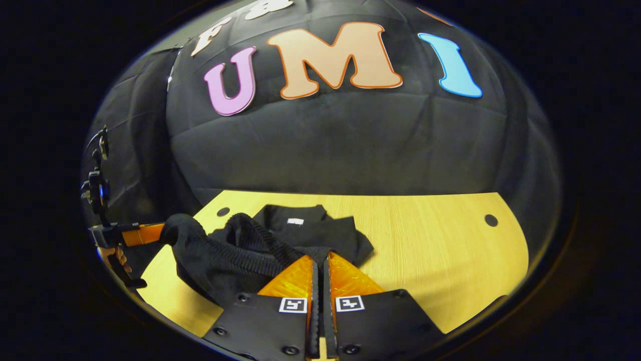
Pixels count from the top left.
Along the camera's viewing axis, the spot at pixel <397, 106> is 34.0 cm out.
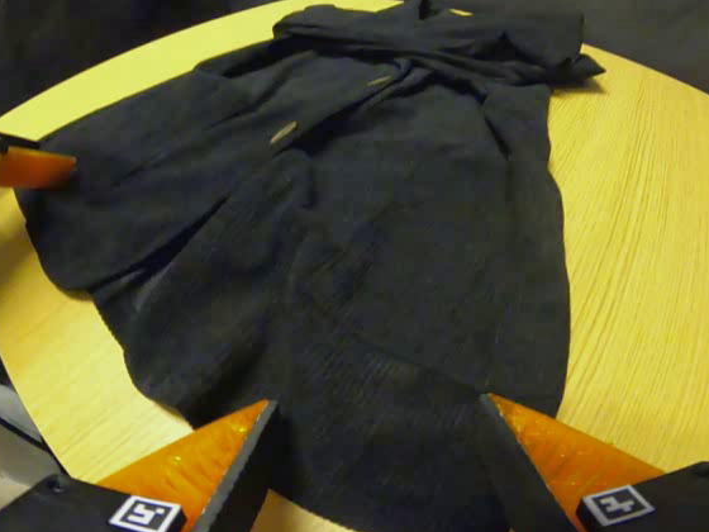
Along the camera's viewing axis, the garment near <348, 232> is 22.3 cm out.
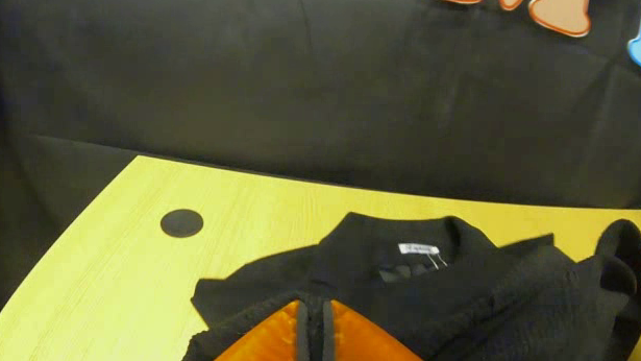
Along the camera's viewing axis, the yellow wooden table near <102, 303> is 23.6 cm out.
